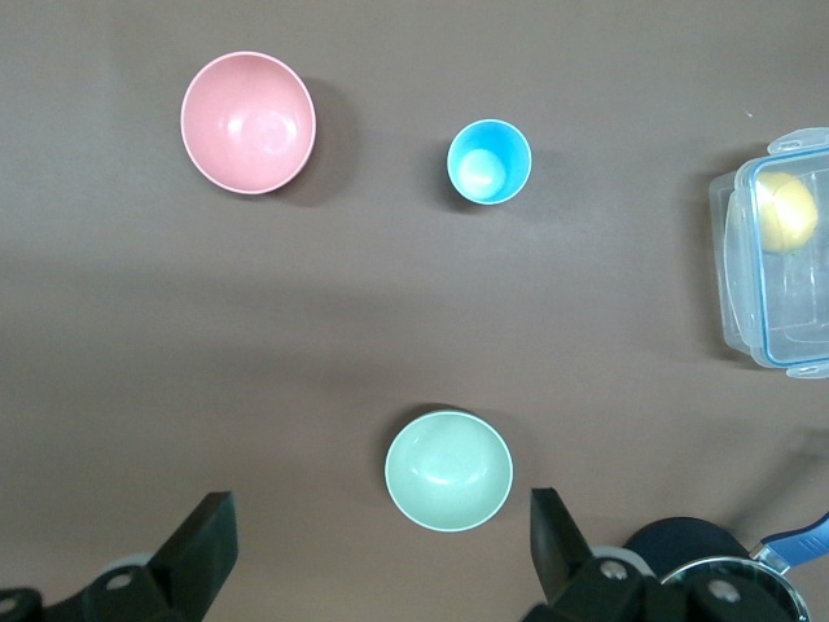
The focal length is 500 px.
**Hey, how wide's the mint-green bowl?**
About 137 millimeters

